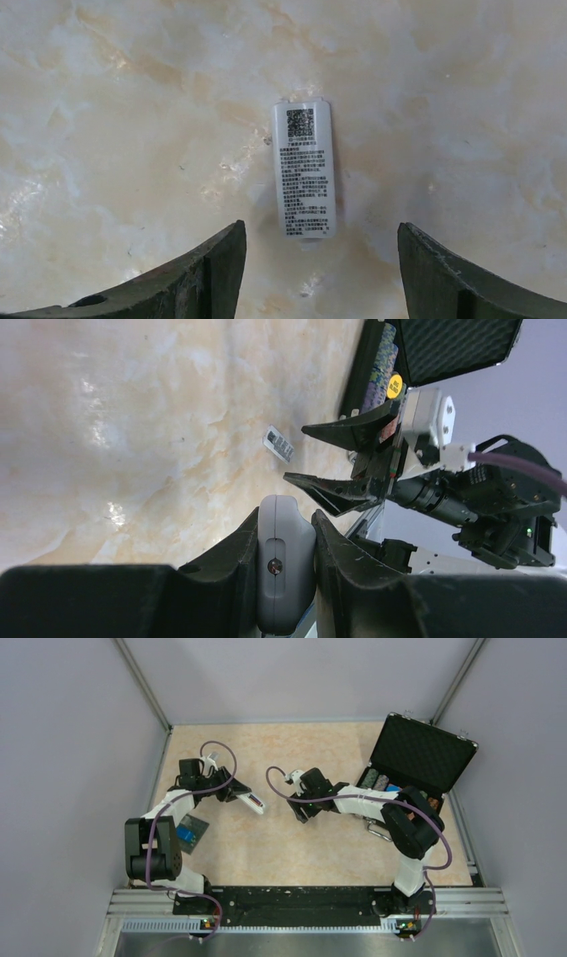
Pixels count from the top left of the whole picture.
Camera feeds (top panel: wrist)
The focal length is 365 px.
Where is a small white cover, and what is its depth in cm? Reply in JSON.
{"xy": [303, 169], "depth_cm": 15.2}
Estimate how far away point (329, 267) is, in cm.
16.4
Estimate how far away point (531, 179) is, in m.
0.148
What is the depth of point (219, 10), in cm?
13.9
